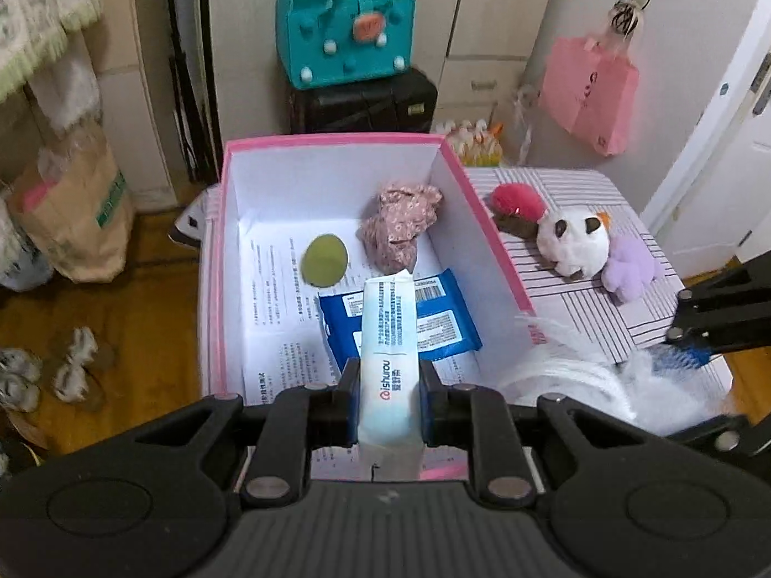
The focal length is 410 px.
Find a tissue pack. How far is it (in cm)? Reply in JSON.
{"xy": [388, 356], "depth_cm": 14.3}
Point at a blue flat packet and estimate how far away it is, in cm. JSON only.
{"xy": [436, 318], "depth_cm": 35.6}
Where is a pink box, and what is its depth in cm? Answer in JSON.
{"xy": [470, 190], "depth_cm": 33.9}
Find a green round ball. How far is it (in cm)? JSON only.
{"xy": [325, 259], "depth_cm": 36.5}
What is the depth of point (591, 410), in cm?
8.8
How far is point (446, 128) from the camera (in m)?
1.351
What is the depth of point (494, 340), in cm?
31.9
